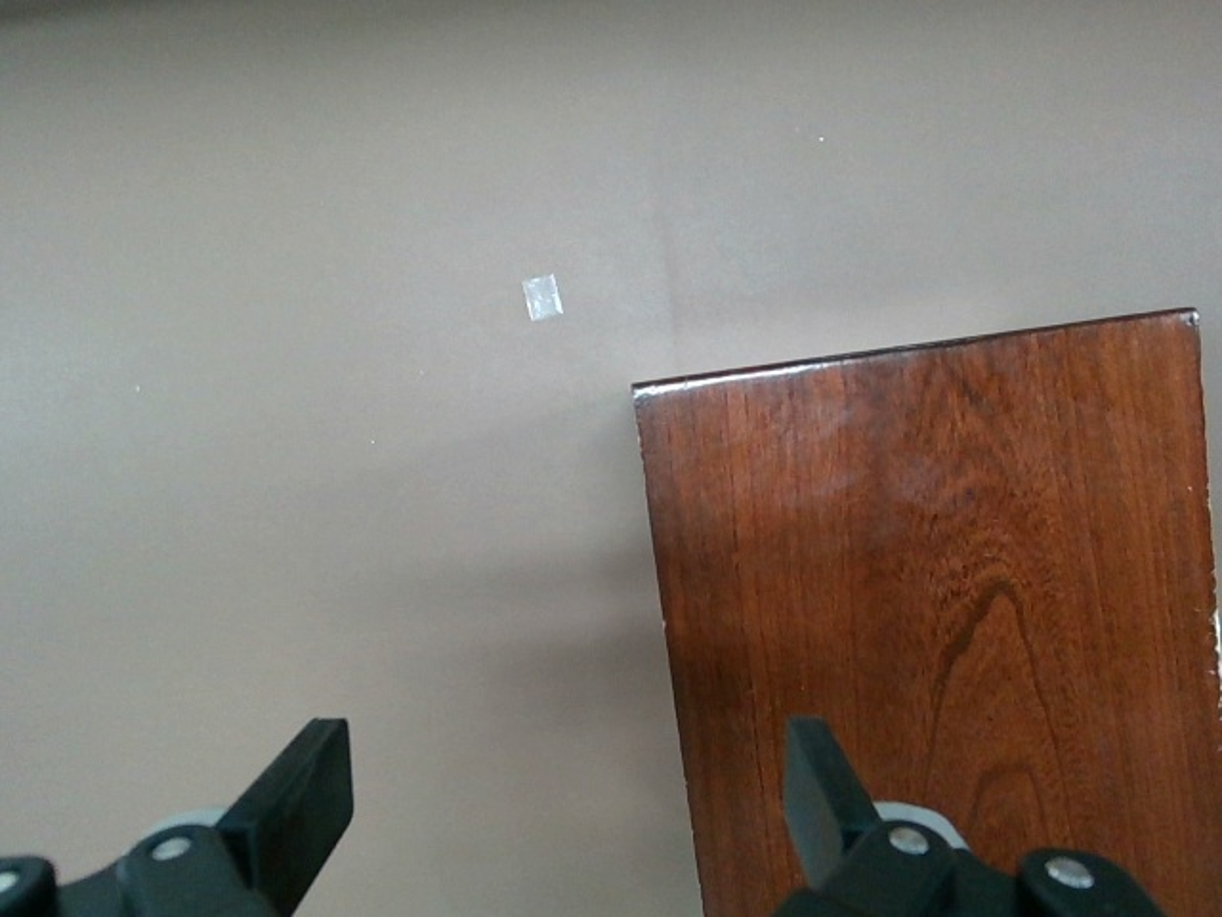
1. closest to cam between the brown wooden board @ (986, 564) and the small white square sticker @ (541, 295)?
The brown wooden board
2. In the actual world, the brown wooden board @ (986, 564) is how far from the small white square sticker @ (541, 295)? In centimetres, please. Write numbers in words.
Thirty-five centimetres
